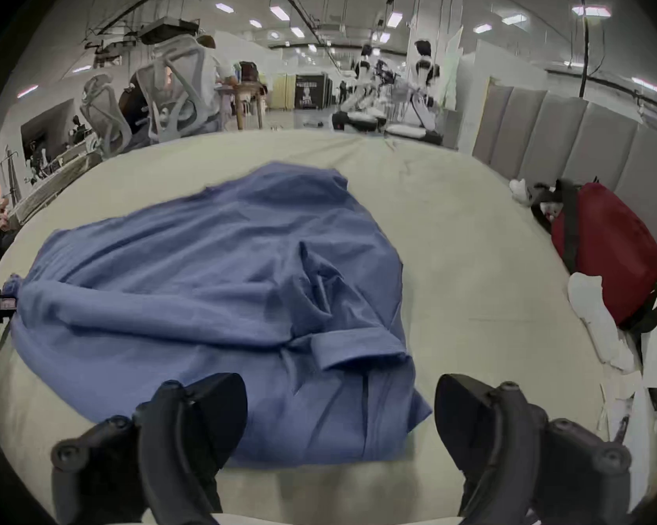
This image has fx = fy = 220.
How far is the spot at x=464, y=294 from where the picture was taken?
=> around 18.2 centimetres
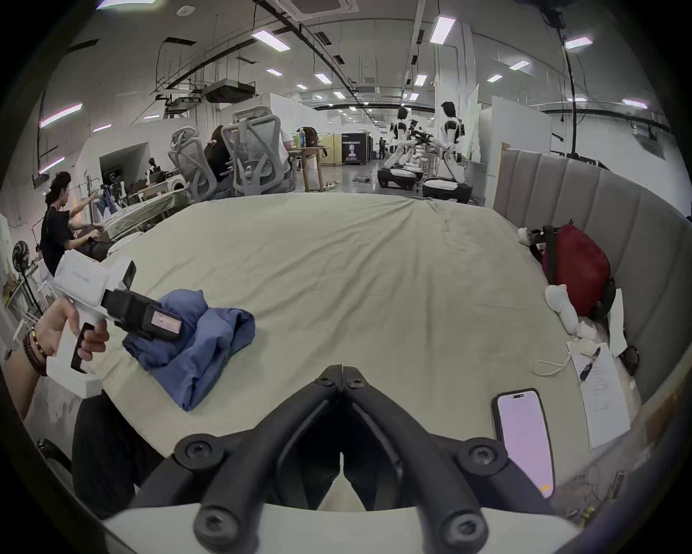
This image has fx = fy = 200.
How far is the spot at x=367, y=180 from where the picture was taken?
=> around 405.0 centimetres
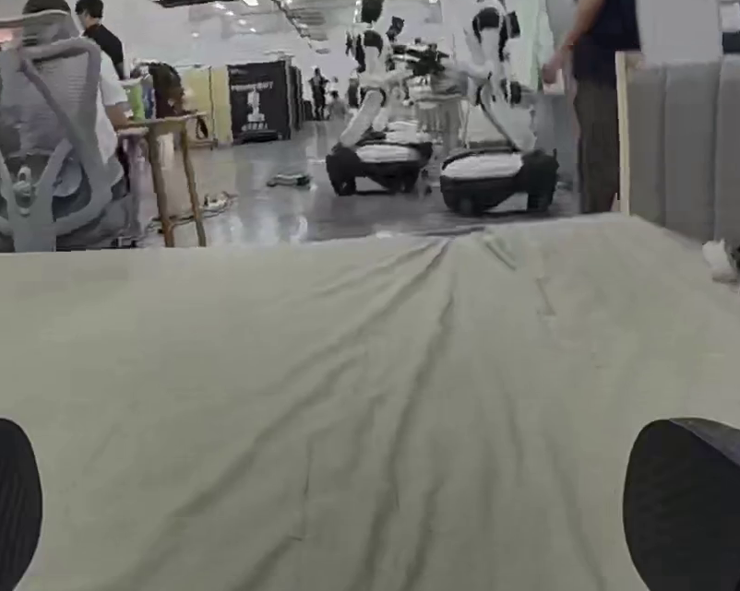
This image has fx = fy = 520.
How far is the spot at x=208, y=392 from where the picture was taken?
=> around 57.1 centimetres
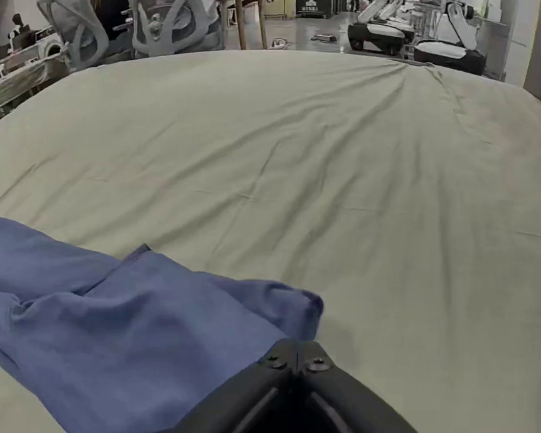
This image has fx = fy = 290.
How far is the spot at x=475, y=119 from where the picture was taken?
=> around 45.3 centimetres
